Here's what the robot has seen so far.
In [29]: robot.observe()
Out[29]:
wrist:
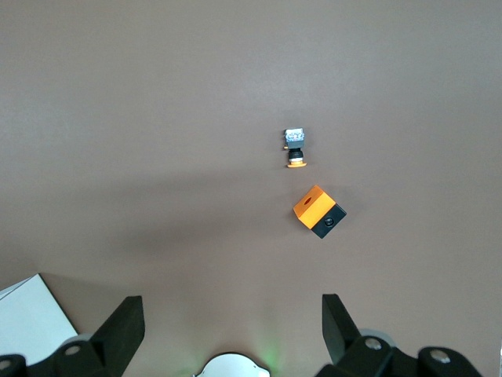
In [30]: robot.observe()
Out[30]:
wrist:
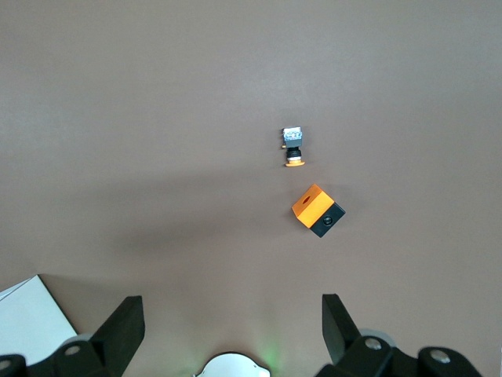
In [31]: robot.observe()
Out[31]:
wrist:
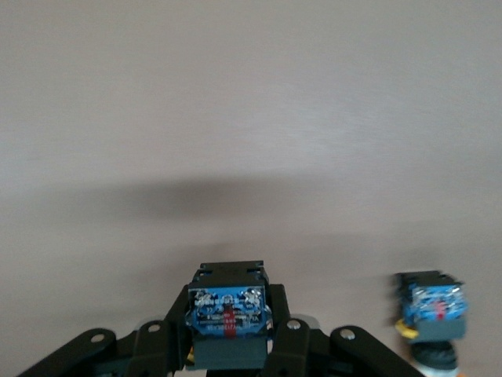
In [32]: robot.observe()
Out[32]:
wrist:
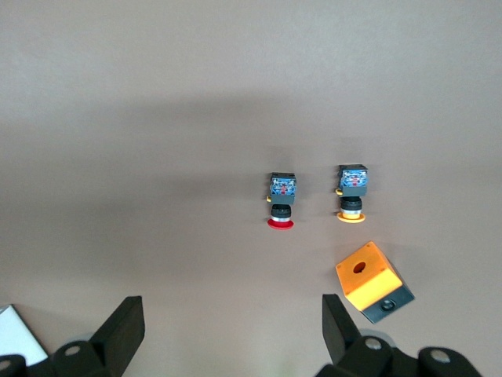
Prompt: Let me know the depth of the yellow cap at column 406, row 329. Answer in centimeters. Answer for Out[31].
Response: 20.7 centimeters

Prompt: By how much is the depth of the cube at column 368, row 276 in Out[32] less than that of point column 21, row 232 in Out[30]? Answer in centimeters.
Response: 24.3 centimeters

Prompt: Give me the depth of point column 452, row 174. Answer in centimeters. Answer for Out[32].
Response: 41.9 centimeters

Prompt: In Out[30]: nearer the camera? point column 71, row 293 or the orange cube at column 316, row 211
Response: The orange cube at column 316, row 211

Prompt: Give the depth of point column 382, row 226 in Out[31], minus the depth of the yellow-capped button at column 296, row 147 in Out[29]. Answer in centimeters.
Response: -37.8 centimeters

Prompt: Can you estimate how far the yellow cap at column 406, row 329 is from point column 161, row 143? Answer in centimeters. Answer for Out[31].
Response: 21.7 centimeters

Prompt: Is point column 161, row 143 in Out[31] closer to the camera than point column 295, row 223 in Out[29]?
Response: Yes

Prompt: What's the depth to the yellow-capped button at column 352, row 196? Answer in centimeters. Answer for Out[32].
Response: 41.2 centimeters

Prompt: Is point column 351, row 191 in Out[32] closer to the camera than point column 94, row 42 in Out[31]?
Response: No

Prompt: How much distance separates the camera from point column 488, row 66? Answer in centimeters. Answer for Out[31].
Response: 20.9 centimeters

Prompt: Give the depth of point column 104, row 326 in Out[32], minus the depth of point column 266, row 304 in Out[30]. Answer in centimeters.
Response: -58.1 centimeters

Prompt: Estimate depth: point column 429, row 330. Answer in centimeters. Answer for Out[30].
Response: 72.2 centimeters

